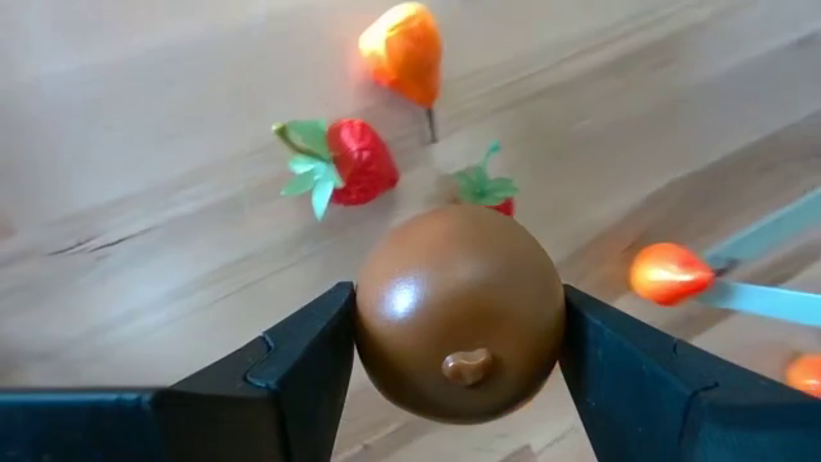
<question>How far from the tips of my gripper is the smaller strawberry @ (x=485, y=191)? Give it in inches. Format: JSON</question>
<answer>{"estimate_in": 3.1}</answer>
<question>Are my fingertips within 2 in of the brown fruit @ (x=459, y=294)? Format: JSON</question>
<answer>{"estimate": true}</answer>
